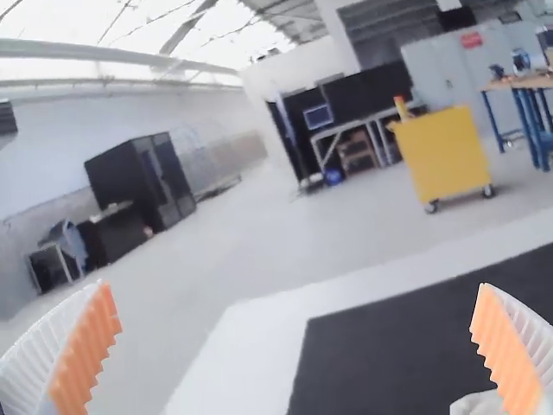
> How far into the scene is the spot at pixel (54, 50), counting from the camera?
4717 millimetres
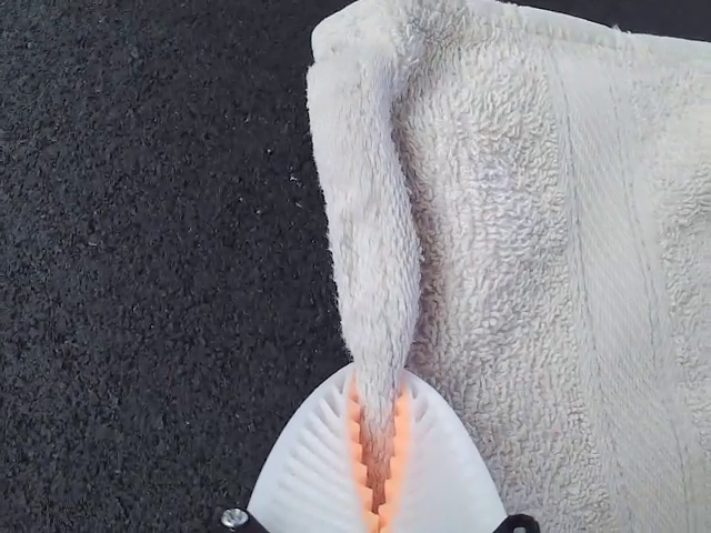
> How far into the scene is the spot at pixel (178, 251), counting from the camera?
120 millimetres
